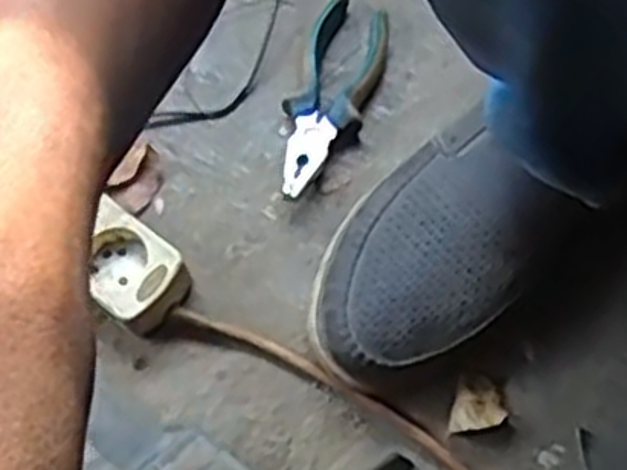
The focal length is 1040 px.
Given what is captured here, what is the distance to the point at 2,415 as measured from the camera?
0.487 ft

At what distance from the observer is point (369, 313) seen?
1.982ft

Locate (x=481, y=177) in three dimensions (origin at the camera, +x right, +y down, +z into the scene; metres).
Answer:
(0.100, -0.034, 0.619)

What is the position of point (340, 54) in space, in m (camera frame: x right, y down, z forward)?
(0.019, -0.123, 0.715)

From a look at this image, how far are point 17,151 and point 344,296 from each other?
1.448ft

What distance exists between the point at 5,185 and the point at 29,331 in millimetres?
29

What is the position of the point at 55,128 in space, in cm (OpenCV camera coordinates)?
(-4.6, -1.9, 18.7)

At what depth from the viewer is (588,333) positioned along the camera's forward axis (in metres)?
0.645

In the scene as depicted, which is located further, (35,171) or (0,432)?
(35,171)

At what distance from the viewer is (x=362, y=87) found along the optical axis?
0.697 metres

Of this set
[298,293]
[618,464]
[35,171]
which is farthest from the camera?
[298,293]

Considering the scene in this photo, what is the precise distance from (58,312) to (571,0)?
0.190 m

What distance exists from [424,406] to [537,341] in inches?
3.32

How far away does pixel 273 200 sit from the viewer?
0.678 m

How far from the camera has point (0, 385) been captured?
5.91 inches

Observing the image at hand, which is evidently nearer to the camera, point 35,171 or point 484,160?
point 35,171

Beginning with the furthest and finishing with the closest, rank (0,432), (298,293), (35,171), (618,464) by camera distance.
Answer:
(298,293), (618,464), (35,171), (0,432)

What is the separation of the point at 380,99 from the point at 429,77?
0.123ft

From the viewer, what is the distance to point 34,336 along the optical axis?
15.7cm

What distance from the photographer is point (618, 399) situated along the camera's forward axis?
62.7 cm

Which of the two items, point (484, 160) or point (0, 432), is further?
point (484, 160)

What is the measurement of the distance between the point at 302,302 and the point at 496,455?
0.501ft

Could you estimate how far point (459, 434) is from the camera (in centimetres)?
62.0
